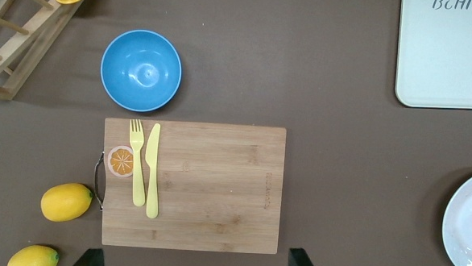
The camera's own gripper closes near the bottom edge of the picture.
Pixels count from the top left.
depth at the orange at (120, 160) (centimetres): 56.4
fingertip-to-wooden cutting board at (220, 172) distance (centimetres): 40.7
side offset from the fingertips to the orange at (120, 160) (centimetres): left: 16.5
